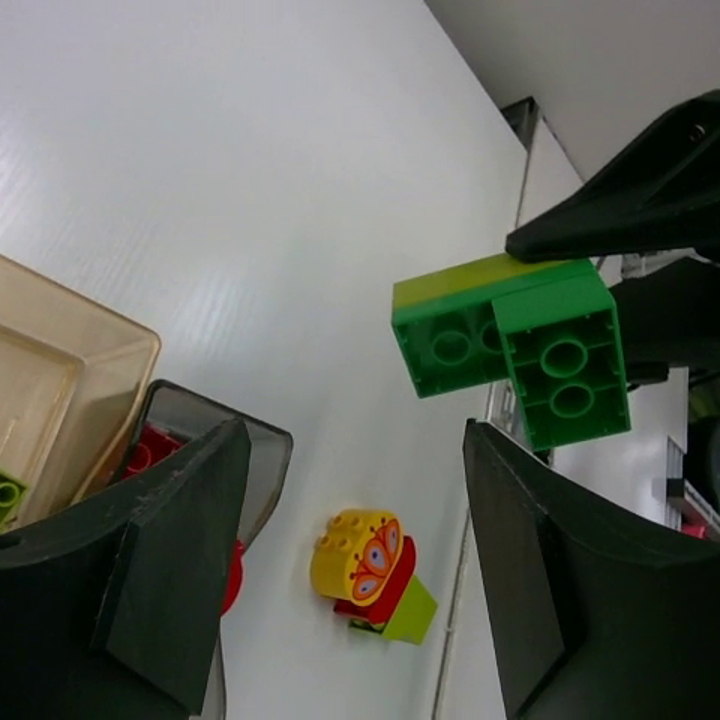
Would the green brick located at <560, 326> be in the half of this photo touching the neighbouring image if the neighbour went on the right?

Yes

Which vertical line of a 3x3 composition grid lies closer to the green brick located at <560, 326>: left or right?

Right

